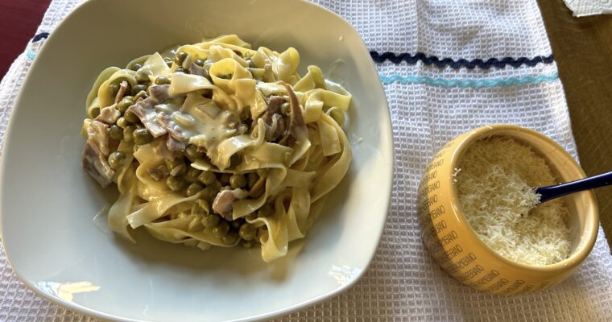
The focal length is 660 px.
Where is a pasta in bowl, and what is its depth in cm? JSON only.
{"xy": [217, 144], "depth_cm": 36.9}
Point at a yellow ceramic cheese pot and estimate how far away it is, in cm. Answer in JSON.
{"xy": [468, 244], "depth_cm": 35.3}
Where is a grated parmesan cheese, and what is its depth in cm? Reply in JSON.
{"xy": [512, 201], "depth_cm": 37.7}
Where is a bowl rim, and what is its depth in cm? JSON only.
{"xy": [571, 164], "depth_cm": 38.7}
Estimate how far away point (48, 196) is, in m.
0.363
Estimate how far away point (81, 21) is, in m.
0.403
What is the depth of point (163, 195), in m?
0.381
